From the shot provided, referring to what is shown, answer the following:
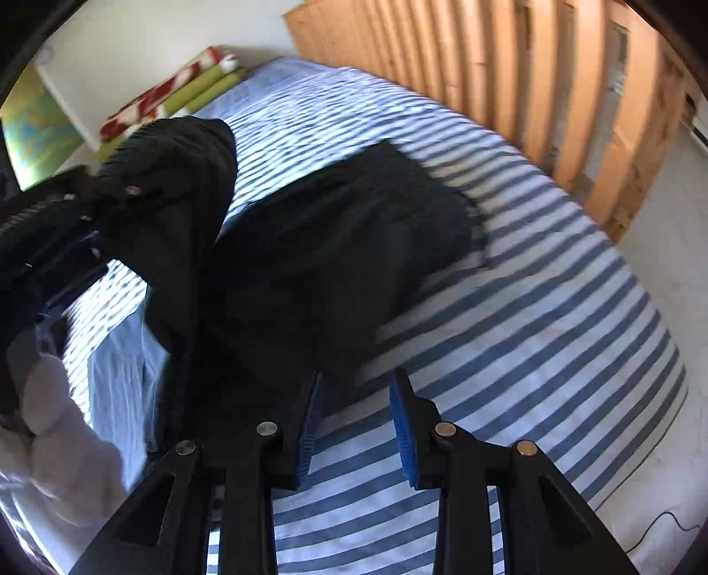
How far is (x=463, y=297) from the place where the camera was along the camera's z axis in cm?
21.1

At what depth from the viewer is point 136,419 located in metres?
0.21

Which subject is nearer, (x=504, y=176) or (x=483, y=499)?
(x=483, y=499)

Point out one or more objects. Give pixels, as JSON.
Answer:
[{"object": "waistband lifted", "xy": [176, 176]}, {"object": "white glove", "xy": [58, 429]}]

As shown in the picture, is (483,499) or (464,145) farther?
(464,145)

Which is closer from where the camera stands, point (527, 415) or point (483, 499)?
point (483, 499)

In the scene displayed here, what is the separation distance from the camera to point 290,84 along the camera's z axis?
1.897 feet

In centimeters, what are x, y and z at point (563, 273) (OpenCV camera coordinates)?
(18.8, -3.4, 20.0)

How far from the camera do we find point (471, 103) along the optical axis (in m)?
0.32

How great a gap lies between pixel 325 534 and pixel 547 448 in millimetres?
168

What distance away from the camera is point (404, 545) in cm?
13.5

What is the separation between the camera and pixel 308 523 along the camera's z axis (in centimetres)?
15.4

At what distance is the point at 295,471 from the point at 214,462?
0.02 meters

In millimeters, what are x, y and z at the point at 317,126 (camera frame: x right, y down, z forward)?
(-66, -309, 387)

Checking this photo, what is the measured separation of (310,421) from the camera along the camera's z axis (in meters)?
0.08

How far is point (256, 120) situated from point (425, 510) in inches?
27.44

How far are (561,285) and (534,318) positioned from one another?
48mm

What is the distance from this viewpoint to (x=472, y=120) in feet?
1.15
